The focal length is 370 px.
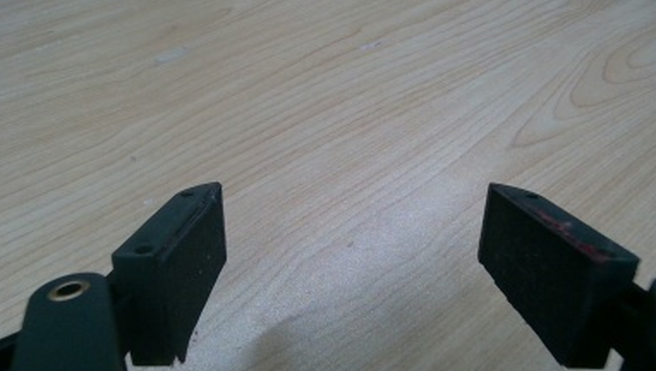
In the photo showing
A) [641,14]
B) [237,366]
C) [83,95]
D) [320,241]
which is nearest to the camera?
[237,366]

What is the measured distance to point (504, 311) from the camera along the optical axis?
4.67 inches

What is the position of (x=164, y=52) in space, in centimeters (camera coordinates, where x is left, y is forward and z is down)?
(10.7, 23.8, -8.7)

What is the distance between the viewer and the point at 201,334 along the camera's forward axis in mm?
118

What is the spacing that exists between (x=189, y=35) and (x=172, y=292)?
22.9 centimetres

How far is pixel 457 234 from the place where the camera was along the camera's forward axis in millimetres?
138

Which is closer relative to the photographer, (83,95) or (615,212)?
(615,212)

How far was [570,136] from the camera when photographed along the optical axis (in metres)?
0.169

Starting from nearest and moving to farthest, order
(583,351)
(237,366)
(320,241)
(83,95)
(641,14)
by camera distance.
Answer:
(583,351) → (237,366) → (320,241) → (83,95) → (641,14)

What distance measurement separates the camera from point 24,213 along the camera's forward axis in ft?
0.504

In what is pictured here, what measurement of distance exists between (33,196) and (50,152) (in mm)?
30

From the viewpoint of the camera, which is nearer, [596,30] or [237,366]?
[237,366]

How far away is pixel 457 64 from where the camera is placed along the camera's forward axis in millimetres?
212

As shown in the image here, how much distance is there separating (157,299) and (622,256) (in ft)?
0.266

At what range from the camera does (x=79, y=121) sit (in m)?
0.194

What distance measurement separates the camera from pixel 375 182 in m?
0.157

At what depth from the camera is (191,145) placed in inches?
7.00

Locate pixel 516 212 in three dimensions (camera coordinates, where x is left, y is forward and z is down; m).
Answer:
(-0.041, 0.083, 0.006)

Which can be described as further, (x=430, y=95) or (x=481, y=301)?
(x=430, y=95)

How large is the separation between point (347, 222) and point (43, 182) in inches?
5.50

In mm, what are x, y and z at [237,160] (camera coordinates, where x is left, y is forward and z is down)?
(41, 169, -11)

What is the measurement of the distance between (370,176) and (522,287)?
0.085 metres

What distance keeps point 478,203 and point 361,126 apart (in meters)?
0.065
